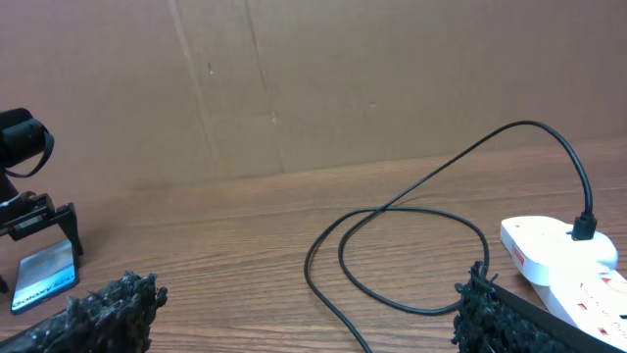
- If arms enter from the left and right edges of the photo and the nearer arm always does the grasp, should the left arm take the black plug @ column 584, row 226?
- No.
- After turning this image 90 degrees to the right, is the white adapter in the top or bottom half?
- Bottom.
